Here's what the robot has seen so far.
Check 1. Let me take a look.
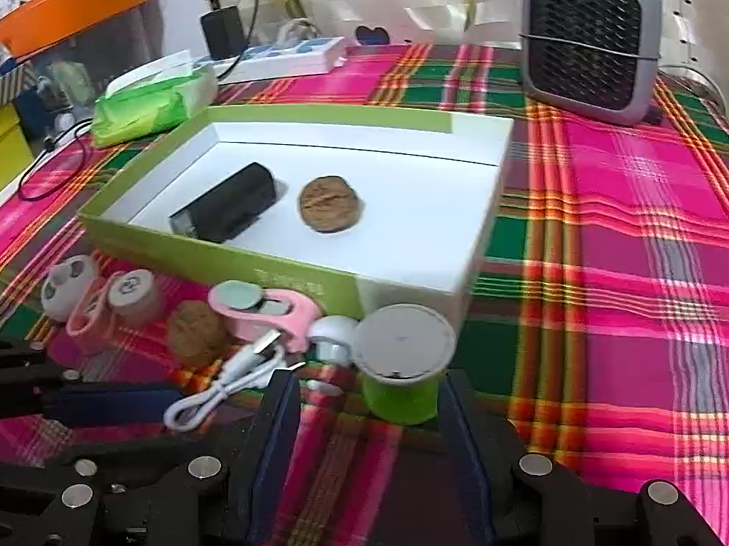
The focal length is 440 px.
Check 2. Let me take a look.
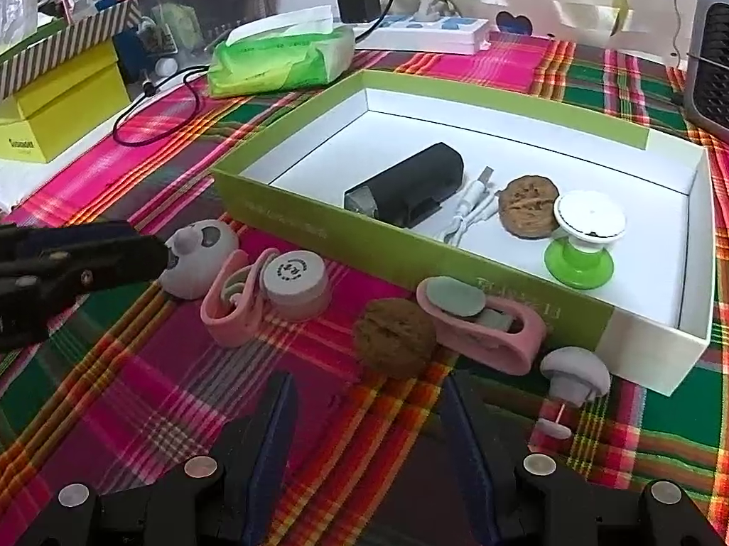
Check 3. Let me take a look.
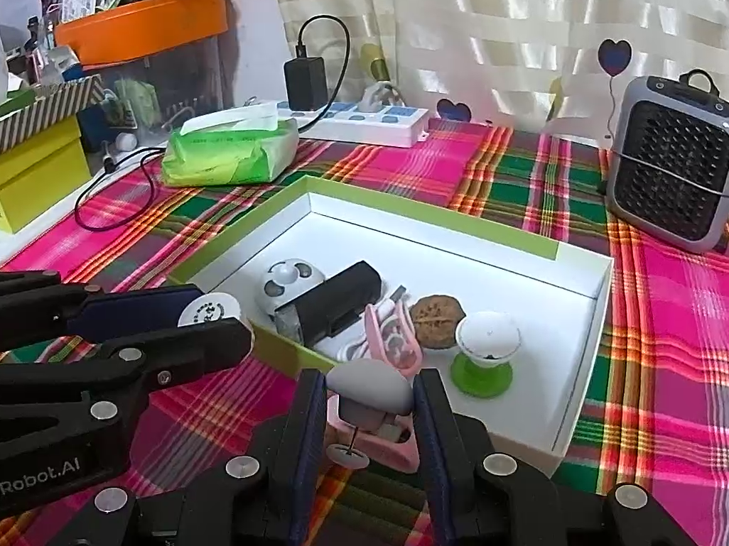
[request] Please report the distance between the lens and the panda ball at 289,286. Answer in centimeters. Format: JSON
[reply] {"estimate_cm": 26.3}
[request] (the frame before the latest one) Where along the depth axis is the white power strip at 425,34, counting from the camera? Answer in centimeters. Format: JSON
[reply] {"estimate_cm": 41.2}
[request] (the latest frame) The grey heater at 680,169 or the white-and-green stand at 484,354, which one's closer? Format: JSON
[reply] {"estimate": "white-and-green stand"}
